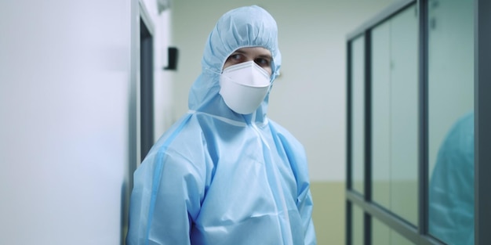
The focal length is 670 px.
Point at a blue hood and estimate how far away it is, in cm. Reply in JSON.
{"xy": [223, 47], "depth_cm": 174.5}
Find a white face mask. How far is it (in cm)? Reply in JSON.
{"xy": [244, 86], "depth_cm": 169.1}
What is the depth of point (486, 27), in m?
1.853
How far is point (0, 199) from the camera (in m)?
0.997
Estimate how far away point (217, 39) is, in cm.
177.0
